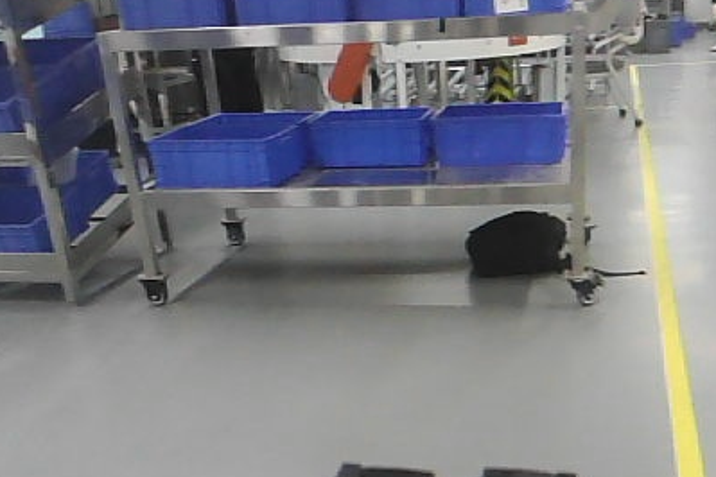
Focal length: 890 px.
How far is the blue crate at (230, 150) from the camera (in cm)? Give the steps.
Real size ≈ 52.2 cm
Edge pixels: (149, 150), (307, 150)
Size in the image = 307 - 149 = 158 px
Depth = focal length * real size / size in the image = 890 * 52.2 / 158 = 294.0 cm
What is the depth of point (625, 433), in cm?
200.1
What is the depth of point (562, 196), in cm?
269.0
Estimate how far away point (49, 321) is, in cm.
283.8
